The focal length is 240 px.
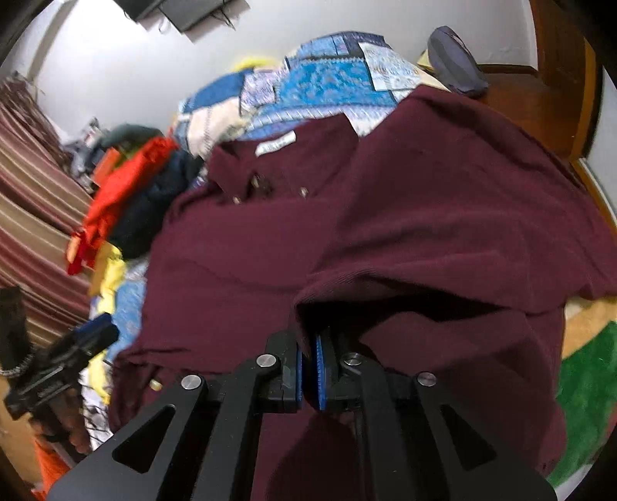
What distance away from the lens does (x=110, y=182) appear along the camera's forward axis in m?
0.391

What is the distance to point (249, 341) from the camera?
169 mm

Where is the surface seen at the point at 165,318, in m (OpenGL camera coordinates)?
(-0.145, -0.066, -0.214)

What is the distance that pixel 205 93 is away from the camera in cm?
59.9

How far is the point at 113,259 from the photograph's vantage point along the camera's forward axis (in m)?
0.496

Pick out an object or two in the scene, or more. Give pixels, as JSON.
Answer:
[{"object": "striped curtain", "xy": [34, 215]}, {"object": "green rug", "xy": [586, 389]}, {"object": "shirt", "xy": [443, 200]}]

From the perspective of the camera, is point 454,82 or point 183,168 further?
point 454,82

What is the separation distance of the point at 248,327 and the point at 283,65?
0.733 metres

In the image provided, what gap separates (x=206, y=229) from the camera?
0.858 ft

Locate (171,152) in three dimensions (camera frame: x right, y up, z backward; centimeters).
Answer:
(-29.1, 23.0, -43.3)

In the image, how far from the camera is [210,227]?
0.260 m

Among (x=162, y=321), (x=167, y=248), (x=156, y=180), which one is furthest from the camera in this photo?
(x=156, y=180)

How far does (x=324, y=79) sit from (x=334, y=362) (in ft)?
1.859

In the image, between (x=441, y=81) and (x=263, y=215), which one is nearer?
(x=263, y=215)

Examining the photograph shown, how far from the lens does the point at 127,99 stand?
1.063 m

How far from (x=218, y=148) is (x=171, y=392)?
0.983 feet

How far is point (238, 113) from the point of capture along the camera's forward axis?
1.853 ft

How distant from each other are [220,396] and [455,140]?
7.94 inches
